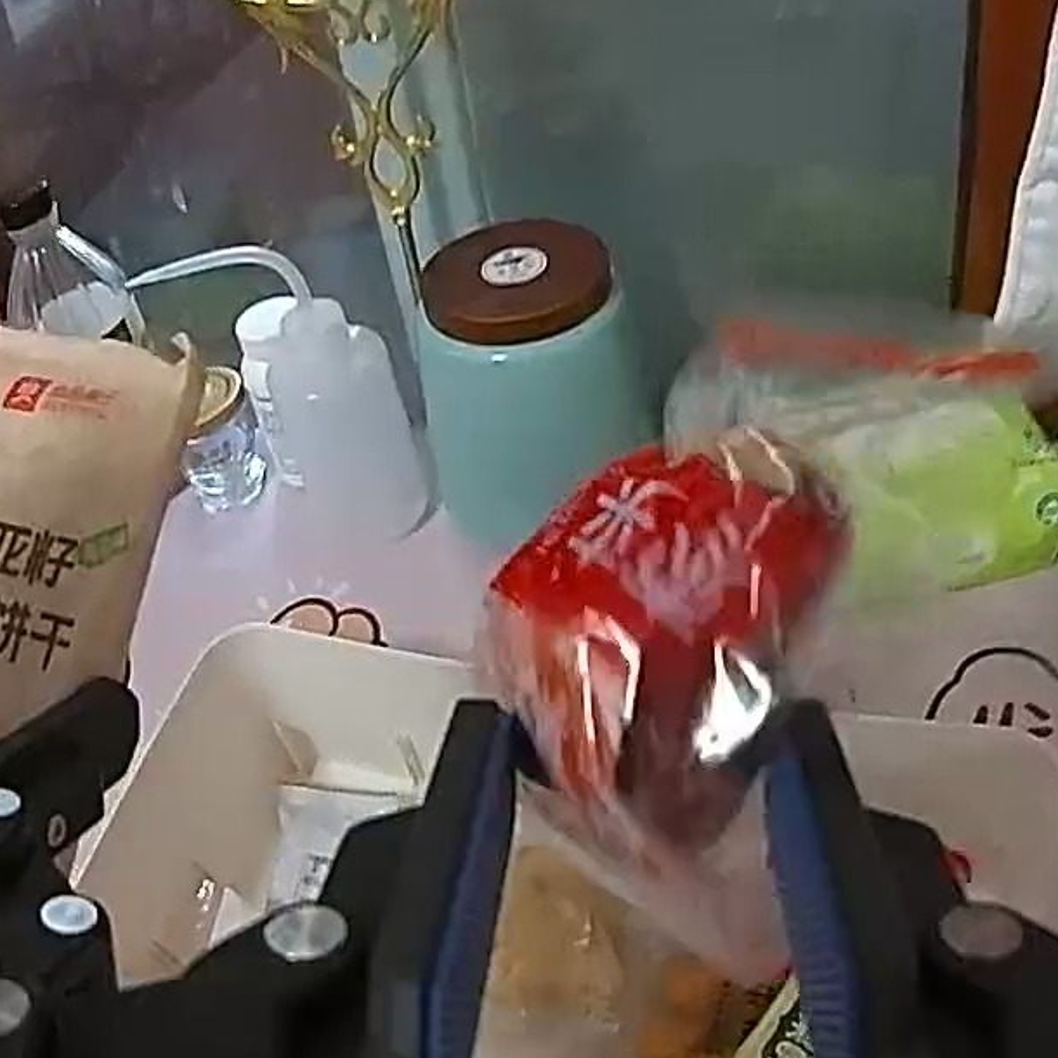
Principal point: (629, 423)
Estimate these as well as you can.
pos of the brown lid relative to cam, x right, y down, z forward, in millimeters [-52, -76, 467]
